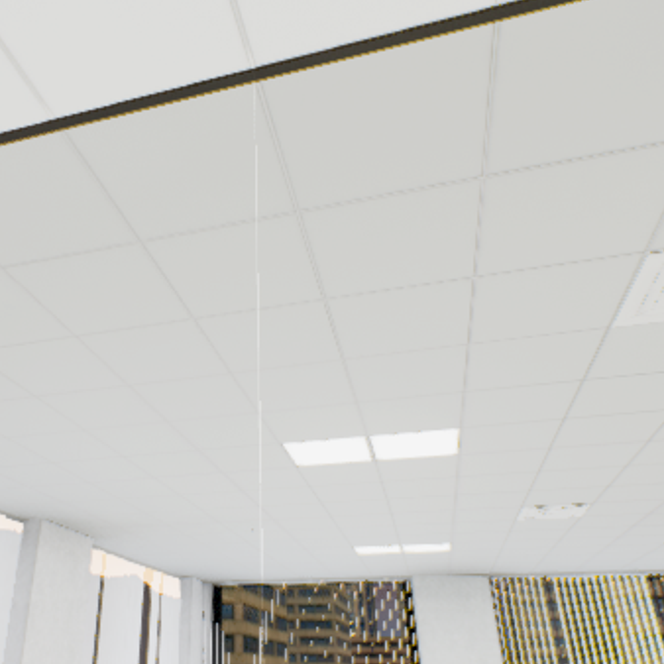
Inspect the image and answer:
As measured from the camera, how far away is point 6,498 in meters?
4.51

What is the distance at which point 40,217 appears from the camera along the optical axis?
175 centimetres

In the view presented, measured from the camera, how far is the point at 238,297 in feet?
7.30

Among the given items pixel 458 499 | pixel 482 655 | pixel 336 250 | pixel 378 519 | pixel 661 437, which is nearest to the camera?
pixel 336 250

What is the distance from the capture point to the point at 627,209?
1991 millimetres

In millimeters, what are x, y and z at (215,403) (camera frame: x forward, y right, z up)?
(3070, -595, -362)

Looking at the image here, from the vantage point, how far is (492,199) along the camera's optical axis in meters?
1.89

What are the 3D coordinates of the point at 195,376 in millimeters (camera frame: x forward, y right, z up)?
(2775, -628, -204)

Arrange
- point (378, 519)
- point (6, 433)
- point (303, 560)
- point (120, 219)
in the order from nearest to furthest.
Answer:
1. point (120, 219)
2. point (6, 433)
3. point (378, 519)
4. point (303, 560)

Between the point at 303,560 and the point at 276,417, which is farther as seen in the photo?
the point at 303,560

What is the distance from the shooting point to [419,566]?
8.04 metres

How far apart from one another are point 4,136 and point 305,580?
8.50 metres

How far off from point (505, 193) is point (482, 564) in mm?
7014

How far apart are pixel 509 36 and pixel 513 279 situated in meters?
0.98

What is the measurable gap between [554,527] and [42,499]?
14.7 ft

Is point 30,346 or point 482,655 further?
point 482,655

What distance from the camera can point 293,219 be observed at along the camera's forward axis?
6.15 ft

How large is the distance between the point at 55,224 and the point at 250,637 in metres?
81.6

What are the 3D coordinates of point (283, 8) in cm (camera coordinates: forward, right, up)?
(130, -11, 65)

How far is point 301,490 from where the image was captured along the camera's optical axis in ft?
15.1

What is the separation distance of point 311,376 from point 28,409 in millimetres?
1473

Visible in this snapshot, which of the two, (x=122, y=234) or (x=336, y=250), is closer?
(x=122, y=234)

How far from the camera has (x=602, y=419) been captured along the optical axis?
3545 millimetres
